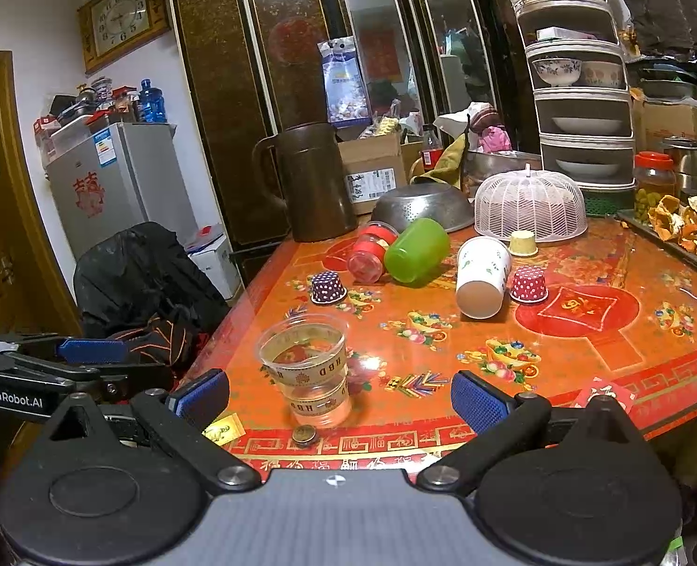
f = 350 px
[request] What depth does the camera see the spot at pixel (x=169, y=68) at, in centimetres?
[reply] 154.3 centimetres
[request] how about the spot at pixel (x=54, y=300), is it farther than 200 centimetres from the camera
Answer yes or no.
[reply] no
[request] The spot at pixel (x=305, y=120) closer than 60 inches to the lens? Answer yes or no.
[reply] yes
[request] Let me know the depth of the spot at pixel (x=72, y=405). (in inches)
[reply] 2.7 inches
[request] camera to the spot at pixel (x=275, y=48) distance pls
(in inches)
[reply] 44.1 inches
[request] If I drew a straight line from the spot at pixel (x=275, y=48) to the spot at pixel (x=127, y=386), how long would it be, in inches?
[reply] 54.5 inches
